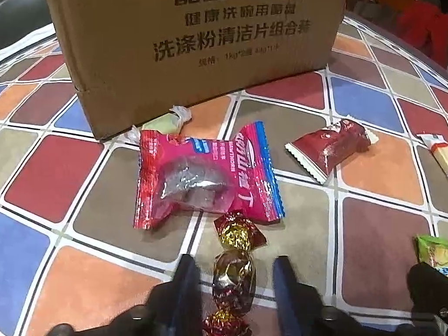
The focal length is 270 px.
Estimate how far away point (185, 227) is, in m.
0.139
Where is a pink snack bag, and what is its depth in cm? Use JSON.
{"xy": [218, 176], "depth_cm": 12.7}
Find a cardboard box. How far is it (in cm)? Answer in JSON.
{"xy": [187, 3], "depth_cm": 12.6}
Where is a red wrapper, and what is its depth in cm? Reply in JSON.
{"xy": [323, 149], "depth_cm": 15.6}
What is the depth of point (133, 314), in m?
0.076
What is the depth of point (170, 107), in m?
0.183
